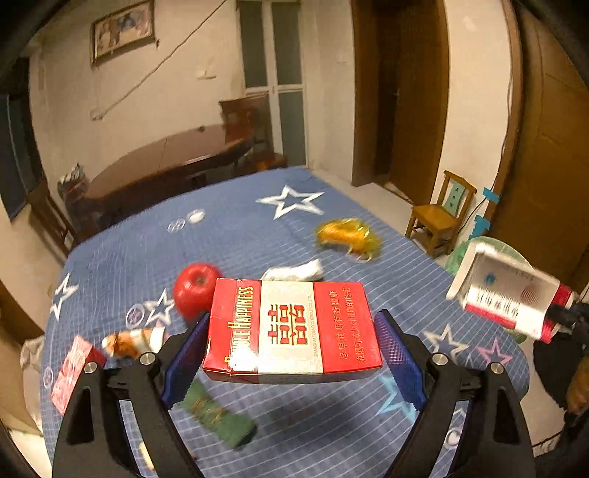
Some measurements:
Which of the orange-white crumpled carton at pixel (x=133, y=340) and the point at (x=124, y=234) is the camera farther from?
That's the point at (x=124, y=234).
Could you estimate how far the point at (x=398, y=318) is from the camera? Answer in cm.
Close to 27.1 cm.
Answer this for the image: the red apple at pixel (x=195, y=291) closer to the camera than the white cloth at pixel (x=295, y=272)? (yes/no)
yes
At what distance from the camera does the small wooden chair at pixel (x=442, y=213) appear? Answer in cm.
The small wooden chair at pixel (x=442, y=213) sits about 123.1 cm away.
Identify whichever of the point at (x=369, y=379) and the blue star-print table at pixel (x=239, y=228) lies farther from the camera.
Farther: the blue star-print table at pixel (x=239, y=228)
